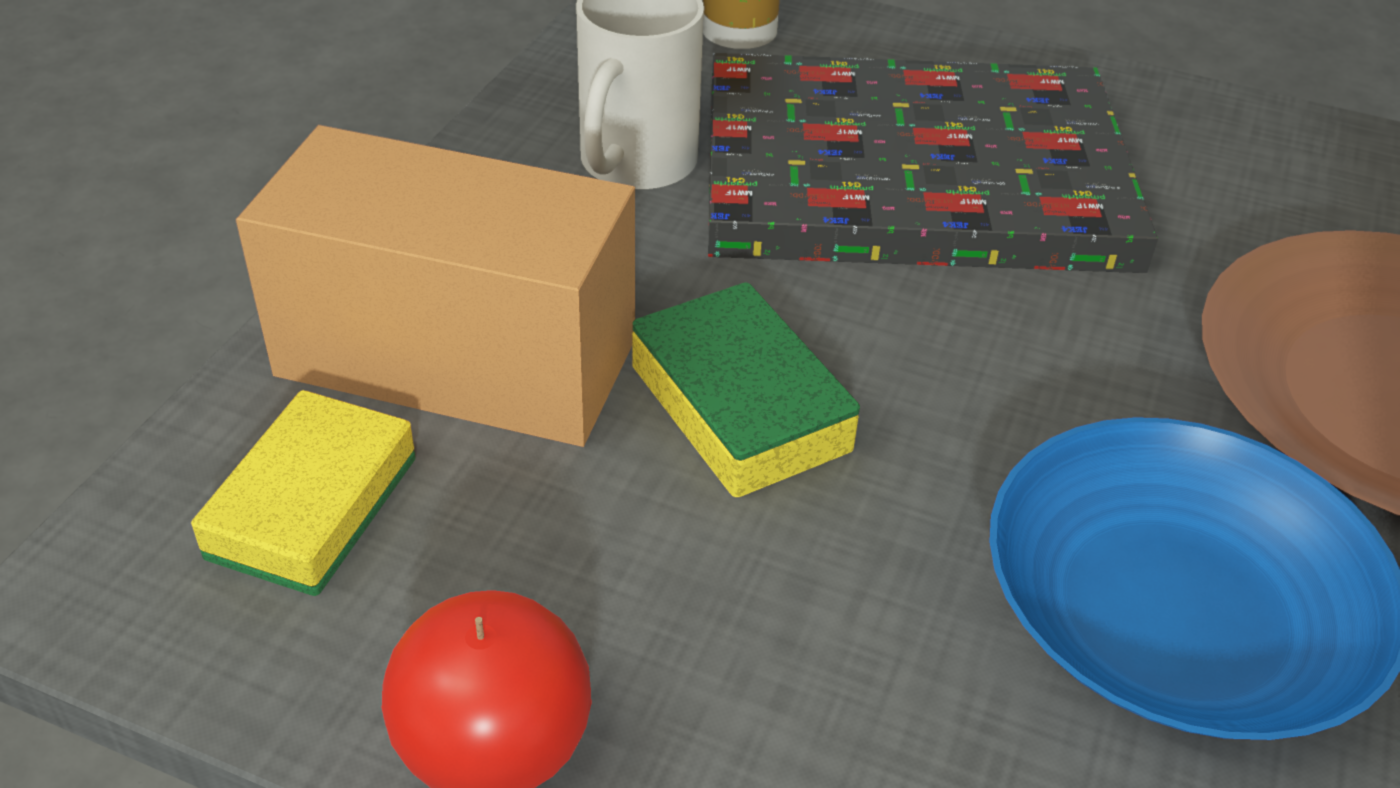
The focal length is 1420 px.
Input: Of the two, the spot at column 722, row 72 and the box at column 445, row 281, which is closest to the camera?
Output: The box at column 445, row 281
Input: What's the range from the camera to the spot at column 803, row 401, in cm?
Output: Roughly 67.2 cm
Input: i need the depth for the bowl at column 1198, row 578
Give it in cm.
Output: Roughly 63.7 cm
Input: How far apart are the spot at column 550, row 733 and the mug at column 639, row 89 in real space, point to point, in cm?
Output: Roughly 40.9 cm
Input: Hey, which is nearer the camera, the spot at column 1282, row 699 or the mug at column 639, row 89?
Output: The spot at column 1282, row 699
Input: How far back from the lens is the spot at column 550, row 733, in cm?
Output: Roughly 51.4 cm
